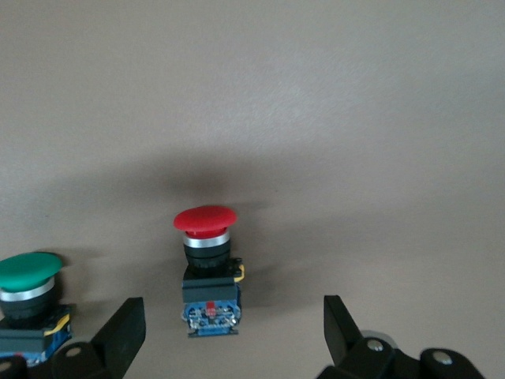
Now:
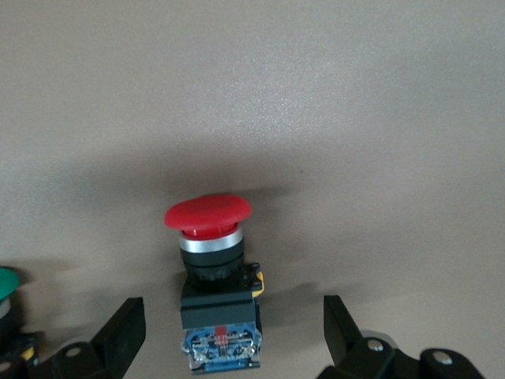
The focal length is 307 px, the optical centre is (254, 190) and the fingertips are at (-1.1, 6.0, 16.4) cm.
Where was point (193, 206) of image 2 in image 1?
[194, 214]
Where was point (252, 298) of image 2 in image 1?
[234, 282]
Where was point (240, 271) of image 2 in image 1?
[226, 263]
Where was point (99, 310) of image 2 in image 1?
[119, 289]
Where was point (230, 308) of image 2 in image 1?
[218, 289]
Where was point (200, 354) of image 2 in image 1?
[194, 322]
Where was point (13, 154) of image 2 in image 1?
[50, 164]
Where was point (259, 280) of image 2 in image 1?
[240, 270]
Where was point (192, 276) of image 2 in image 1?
[192, 264]
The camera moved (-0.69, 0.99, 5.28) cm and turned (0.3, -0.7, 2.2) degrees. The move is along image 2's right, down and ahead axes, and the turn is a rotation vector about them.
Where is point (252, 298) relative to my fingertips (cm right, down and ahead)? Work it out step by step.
In image 1: (234, 282)
Lens distortion: small
With the camera's turn undone = (234, 282) rotated by (-0.3, 0.7, -2.2) degrees = (241, 284)
Shift in y = 284 - 298 = -14 px
Pixels from centre = 284 - 190 = 94 px
Depth = (focal length · move down - pixels from centre · move ahead) / shift = (307 · 0.99 - 94 · 5.28) / (-14) = (303.93 - 496.32) / (-14) = -192.39 / (-14) = 13.7 cm
Right of the camera = (x - centre x) · depth / focal length = (252 - 254) · 13.7 / 307 = -0.1 cm
Down from the camera = (y - centre y) · depth / focal length = (298 - 190) · 13.7 / 307 = 4.8 cm
From the fingertips = (right, down, depth) - fingertips = (-0.1, 4.8, 13.7) - (-1.1, 6.0, 16.4) = (1.0, -1.2, -2.7) cm
If I closed now, would that point be between the fingertips? maybe
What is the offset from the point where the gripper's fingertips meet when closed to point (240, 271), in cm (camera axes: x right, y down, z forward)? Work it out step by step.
In image 1: (226, 263)
Lens distortion: small
With the camera's turn undone = (226, 263) rotated by (-0.3, 0.7, -2.2) degrees = (233, 266)
Shift in x = 233 - 240 = -7 px, too small to triangulate
Depth by eye ≈ 15.1 cm
Right of the camera = (x - centre x) · depth / focal length = (240 - 254) · 15.1 / 307 = -0.7 cm
Down from the camera = (y - centre y) · depth / focal length = (271 - 190) · 15.1 / 307 = 4.0 cm
From the fingertips = (right, down, depth) - fingertips = (-0.7, 4.0, 15.1) - (-1.1, 6.0, 16.4) = (0.4, -2.0, -1.3) cm
If I closed now, would that point be between the fingertips? no
